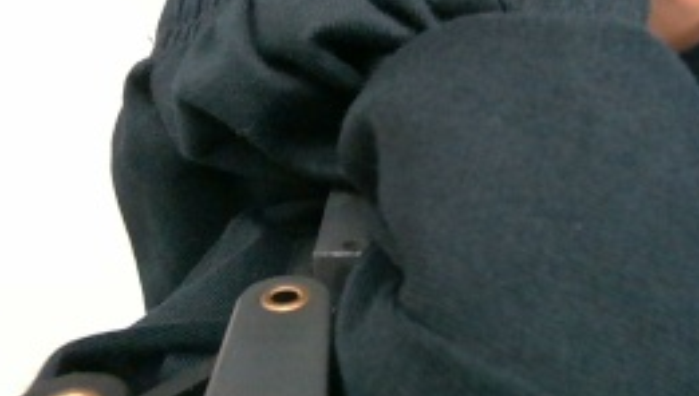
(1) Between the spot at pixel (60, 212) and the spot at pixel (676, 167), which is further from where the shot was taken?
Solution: the spot at pixel (60, 212)
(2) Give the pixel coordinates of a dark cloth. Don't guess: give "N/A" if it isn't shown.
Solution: (534, 180)
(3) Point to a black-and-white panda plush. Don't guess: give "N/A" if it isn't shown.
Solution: N/A
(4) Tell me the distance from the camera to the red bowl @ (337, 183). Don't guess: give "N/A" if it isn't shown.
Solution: N/A
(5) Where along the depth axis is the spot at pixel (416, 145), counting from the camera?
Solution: approximately 7.1 centimeters
